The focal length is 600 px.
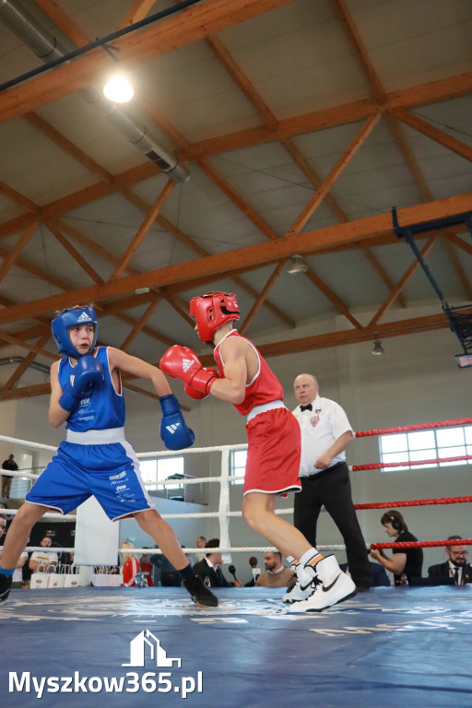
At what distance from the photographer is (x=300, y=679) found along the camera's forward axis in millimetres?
898

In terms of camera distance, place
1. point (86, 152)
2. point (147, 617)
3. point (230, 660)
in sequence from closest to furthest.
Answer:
point (230, 660) → point (147, 617) → point (86, 152)

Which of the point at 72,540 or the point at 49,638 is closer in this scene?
the point at 49,638

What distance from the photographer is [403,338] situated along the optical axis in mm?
12547

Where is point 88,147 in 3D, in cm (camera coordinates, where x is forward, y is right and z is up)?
(745, -183, 256)

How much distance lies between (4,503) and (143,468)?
3.35 m

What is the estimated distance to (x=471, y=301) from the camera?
11703 millimetres

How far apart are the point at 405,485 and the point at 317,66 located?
816cm

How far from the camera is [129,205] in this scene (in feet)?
28.7

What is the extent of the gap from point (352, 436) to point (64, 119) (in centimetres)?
536

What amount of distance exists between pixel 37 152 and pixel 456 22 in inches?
191

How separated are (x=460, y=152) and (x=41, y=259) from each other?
6.64 m

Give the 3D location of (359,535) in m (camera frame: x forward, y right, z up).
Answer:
(3.20, 0.66, -0.96)

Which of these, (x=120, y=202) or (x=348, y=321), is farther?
(x=348, y=321)

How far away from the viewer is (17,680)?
888 mm

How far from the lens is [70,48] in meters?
5.51

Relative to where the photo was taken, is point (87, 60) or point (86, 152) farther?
point (86, 152)

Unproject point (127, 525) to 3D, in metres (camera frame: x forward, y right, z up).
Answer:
(10.91, -1.97, -3.10)

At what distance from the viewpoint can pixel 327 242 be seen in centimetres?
709

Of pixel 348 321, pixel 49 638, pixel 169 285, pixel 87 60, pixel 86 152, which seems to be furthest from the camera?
pixel 348 321

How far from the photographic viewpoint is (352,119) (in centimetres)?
679

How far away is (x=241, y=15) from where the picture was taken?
420 cm

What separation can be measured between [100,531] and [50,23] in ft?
14.7
